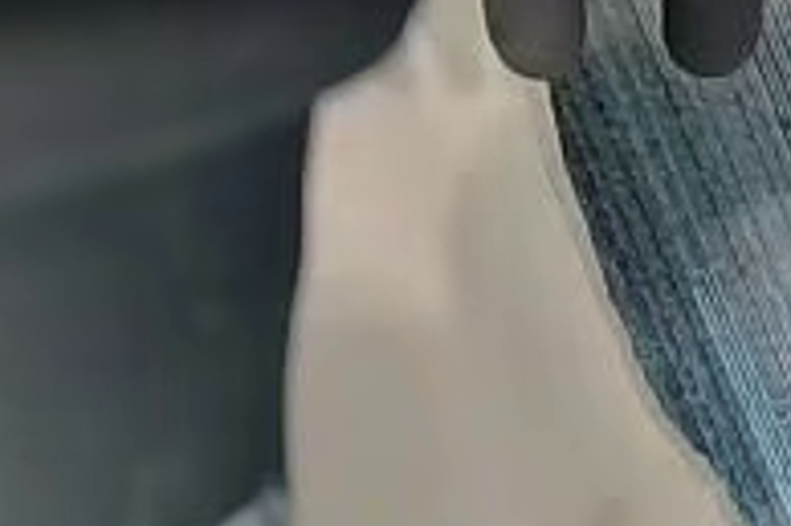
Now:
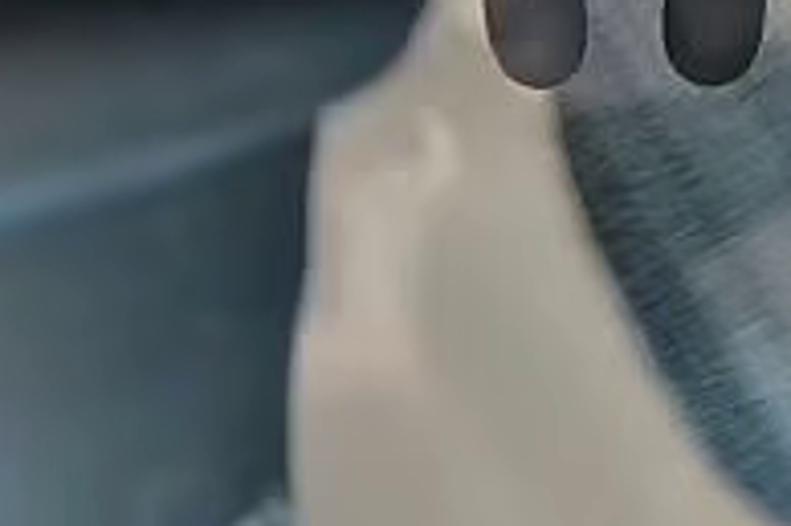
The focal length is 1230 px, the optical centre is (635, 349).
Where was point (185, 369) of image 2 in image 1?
on the gripper
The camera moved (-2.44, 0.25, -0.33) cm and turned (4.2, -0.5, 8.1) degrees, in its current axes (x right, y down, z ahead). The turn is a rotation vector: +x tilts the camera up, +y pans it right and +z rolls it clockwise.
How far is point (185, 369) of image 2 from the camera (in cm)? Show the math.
Same point in image 1: it moves with the camera, so can't triangulate
Estimated depth ≈ 6.5 cm
